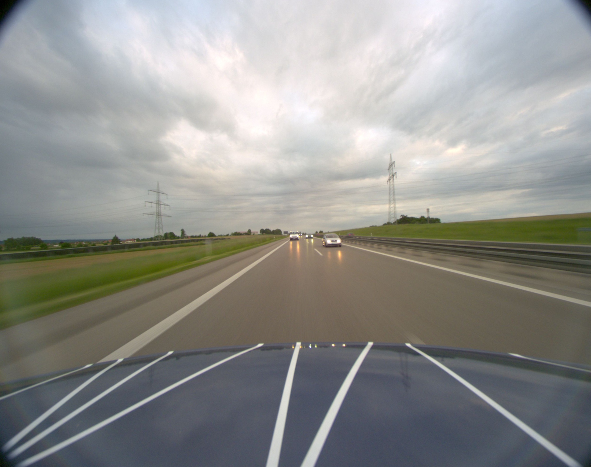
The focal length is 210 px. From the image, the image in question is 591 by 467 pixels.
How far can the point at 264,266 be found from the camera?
1095 cm

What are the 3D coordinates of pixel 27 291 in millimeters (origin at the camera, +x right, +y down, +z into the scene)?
(-7531, 1639, 6123)

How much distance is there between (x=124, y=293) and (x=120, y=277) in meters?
3.35

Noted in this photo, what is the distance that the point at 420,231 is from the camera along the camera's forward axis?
48.5 m

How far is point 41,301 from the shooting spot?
20.7 feet

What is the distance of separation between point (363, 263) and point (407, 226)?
55.8 m

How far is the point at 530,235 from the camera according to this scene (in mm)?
23627

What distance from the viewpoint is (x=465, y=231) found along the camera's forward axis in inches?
1439

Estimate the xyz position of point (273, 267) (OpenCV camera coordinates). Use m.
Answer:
(-1.13, 1.72, 10.86)

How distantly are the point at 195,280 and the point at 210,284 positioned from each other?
1313 mm

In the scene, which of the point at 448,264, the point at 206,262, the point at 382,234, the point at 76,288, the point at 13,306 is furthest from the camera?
the point at 382,234

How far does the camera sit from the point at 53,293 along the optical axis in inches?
262

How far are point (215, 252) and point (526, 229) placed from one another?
38286 mm

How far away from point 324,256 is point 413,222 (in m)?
63.6

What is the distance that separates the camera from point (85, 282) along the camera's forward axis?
24.9ft

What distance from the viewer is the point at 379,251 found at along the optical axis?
17.0m

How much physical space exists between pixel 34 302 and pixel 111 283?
2508 mm

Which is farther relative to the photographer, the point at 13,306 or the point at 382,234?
the point at 382,234

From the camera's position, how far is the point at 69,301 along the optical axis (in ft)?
19.8

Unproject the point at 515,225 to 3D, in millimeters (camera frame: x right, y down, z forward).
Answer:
(32508, -1172, 30833)

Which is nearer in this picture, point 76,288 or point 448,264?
point 76,288

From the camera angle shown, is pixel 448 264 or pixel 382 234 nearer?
pixel 448 264

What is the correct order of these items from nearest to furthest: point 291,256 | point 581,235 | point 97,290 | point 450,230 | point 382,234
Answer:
point 97,290 → point 291,256 → point 581,235 → point 450,230 → point 382,234
